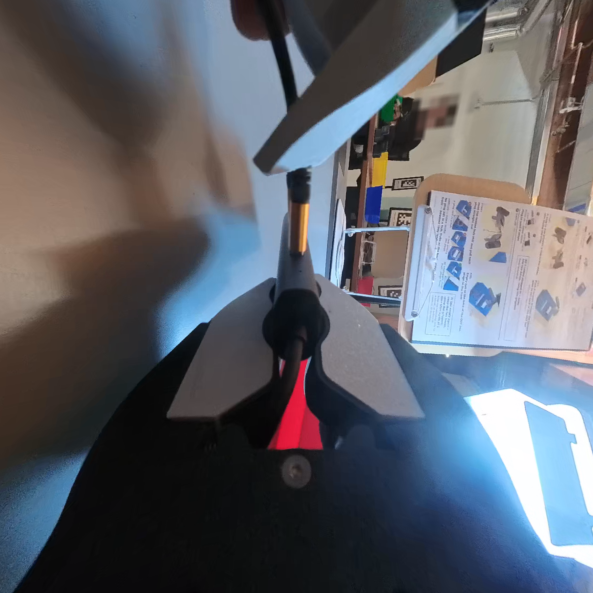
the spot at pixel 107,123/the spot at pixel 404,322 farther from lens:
the spot at pixel 404,322
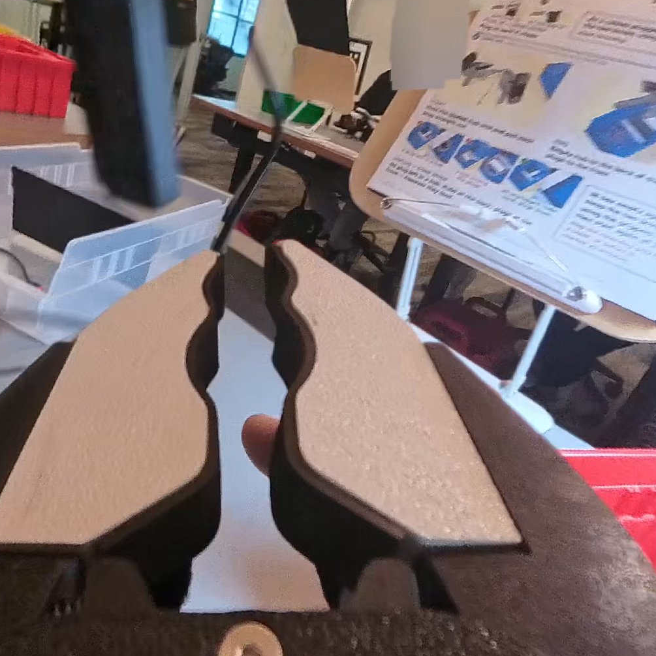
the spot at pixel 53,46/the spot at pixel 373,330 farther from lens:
the spot at pixel 53,46
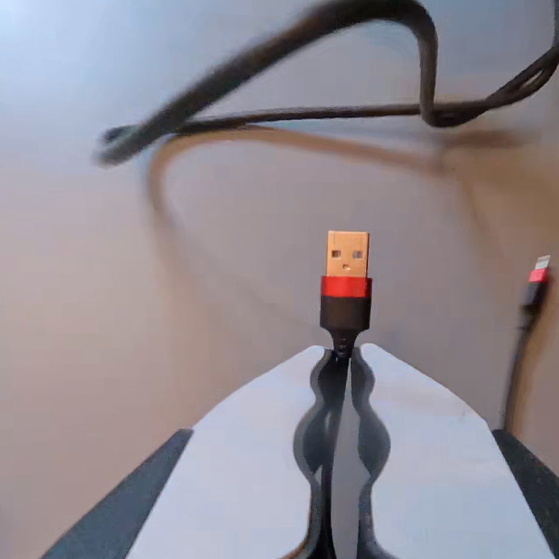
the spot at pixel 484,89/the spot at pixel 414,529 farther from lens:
the spot at pixel 484,89
